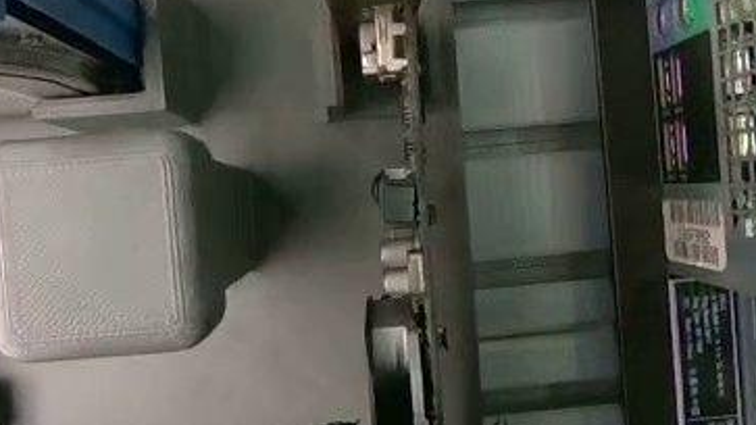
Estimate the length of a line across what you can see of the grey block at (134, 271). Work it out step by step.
Physical size ≈ 2.9 cm
Edge pixels: (123, 132), (141, 354)
Apparent size = √((141 - 123)² + (354 - 132)²) = 223 px
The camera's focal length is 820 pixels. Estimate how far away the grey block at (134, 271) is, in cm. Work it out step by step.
Distance from the camera = focal length · physical size / apparent size = 820 · 2.9 / 223 = 10.7 cm
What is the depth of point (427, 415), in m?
0.170
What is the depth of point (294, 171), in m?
0.244
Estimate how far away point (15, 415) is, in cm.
24.2
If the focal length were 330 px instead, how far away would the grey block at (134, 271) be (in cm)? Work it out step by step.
Distance from the camera = focal length · physical size / apparent size = 330 · 2.9 / 223 = 4.3 cm
